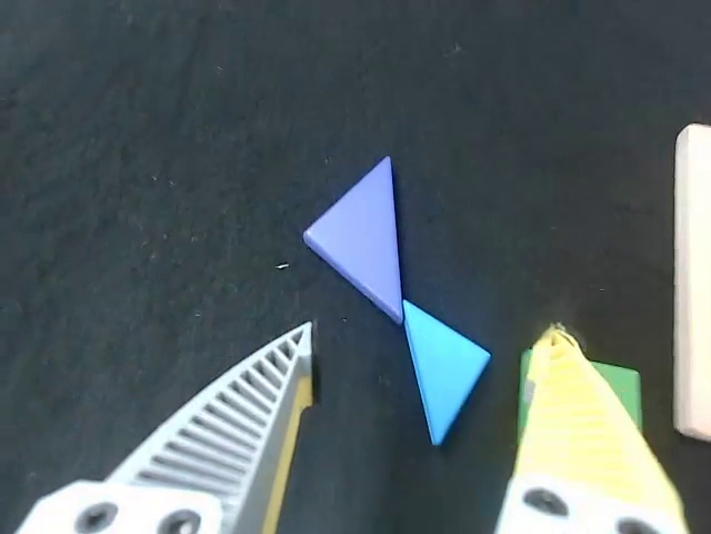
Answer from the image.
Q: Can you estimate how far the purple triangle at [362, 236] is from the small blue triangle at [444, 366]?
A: About 56 millimeters.
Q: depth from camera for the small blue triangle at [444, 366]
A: About 171 millimeters.
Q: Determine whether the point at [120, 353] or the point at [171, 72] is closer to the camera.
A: The point at [120, 353].
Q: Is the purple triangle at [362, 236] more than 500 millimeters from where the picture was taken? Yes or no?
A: No.
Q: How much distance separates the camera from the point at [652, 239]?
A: About 193 millimeters.
